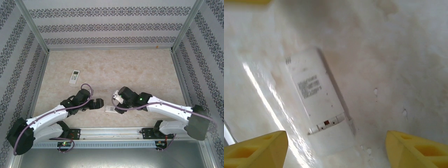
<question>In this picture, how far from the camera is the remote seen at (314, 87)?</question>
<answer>171 millimeters</answer>
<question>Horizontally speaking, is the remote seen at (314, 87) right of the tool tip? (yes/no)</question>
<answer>No</answer>
